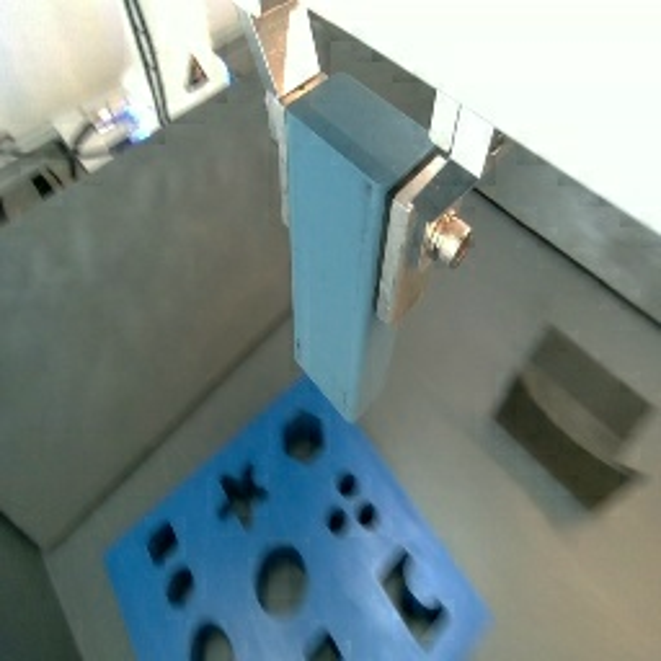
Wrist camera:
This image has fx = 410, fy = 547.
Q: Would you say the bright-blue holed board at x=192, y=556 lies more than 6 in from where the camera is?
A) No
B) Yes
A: B) Yes
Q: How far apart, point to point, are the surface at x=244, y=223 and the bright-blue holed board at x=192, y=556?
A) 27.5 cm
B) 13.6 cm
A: A) 27.5 cm
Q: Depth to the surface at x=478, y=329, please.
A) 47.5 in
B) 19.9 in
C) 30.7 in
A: B) 19.9 in
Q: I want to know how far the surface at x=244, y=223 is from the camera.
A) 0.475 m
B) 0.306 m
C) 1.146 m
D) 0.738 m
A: A) 0.475 m
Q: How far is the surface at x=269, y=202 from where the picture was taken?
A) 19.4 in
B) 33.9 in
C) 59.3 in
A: A) 19.4 in
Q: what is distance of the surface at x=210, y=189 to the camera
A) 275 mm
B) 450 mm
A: B) 450 mm
